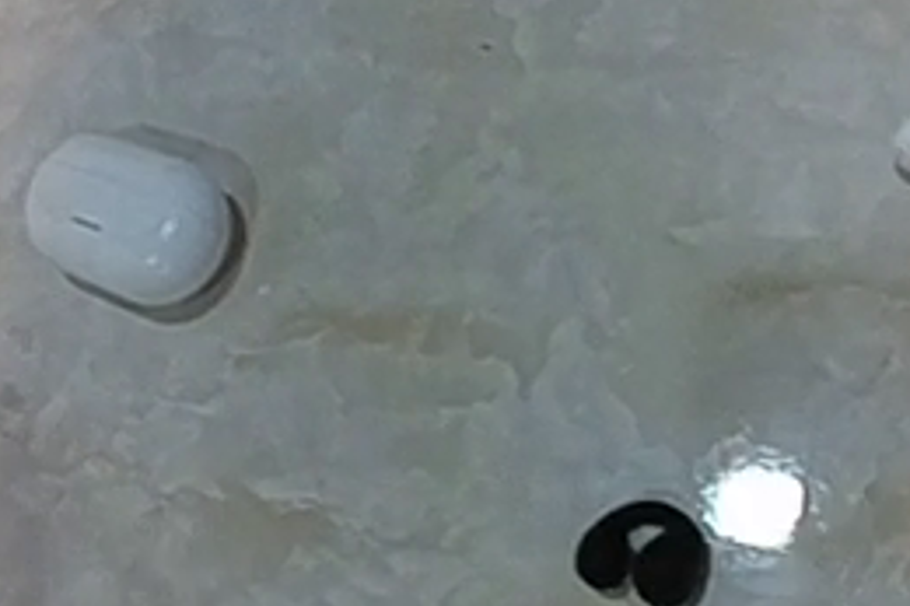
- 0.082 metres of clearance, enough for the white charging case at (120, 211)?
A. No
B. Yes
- B. Yes
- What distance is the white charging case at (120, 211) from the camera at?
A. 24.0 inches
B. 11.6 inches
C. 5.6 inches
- B. 11.6 inches
